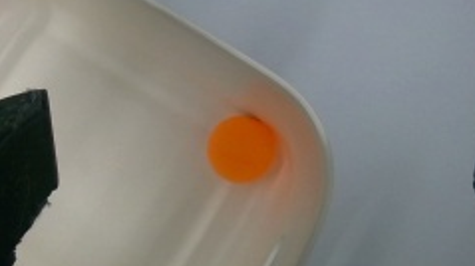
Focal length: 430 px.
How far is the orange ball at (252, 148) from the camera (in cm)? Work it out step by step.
Physical size ≈ 4.3 cm
Endpoints: (209, 148), (277, 148)
Size in the image = 277 − 209 = 68 px
Distance from the camera = focal length × physical size ÷ size in the image = 430 × 4.3 ÷ 68 = 27.2 cm
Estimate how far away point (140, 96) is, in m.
0.296
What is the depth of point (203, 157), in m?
0.286
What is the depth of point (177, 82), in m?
0.292
